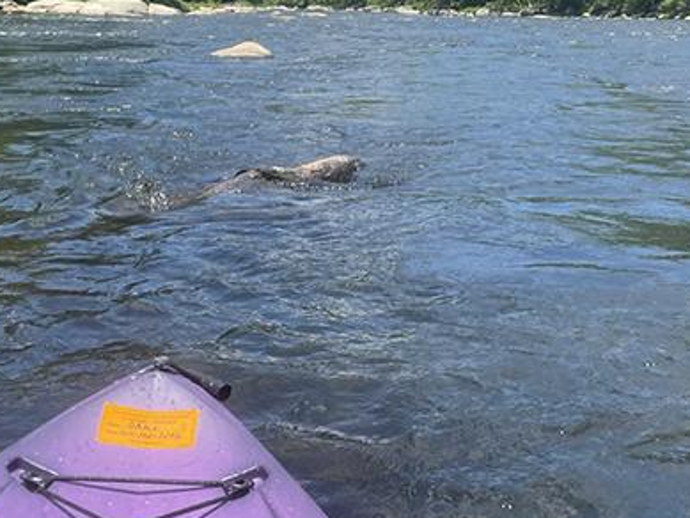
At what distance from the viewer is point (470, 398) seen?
4102mm

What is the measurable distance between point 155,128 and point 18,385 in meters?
7.16

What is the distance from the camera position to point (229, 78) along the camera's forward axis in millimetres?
15890

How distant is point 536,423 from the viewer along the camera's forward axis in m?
3.89

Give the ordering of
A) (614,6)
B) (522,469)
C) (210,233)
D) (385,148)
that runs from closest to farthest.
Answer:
(522,469), (210,233), (385,148), (614,6)

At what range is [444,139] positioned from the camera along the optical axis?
10492mm

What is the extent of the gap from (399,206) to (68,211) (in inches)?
100.0

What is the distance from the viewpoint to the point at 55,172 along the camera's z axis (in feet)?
27.2

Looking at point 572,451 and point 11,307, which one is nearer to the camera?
point 572,451

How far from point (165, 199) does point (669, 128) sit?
6.65 metres

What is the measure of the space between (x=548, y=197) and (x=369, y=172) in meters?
1.75

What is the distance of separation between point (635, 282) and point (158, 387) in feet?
11.2

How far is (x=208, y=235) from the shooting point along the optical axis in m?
6.53

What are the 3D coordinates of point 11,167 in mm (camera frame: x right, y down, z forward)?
(-2977, -816, 8367)

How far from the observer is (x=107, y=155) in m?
9.18

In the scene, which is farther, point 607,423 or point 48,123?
point 48,123

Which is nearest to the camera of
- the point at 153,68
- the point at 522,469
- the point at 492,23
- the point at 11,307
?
the point at 522,469

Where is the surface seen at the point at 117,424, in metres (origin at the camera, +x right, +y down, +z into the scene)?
(-0.70, 0.51, 2.89)

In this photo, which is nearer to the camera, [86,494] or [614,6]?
[86,494]

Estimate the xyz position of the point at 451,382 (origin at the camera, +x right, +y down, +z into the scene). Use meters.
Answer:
(0.48, 0.55, 4.24)

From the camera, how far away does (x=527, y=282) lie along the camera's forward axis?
554 cm

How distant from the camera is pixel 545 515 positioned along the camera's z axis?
10.7 feet

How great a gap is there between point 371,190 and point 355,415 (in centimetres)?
423
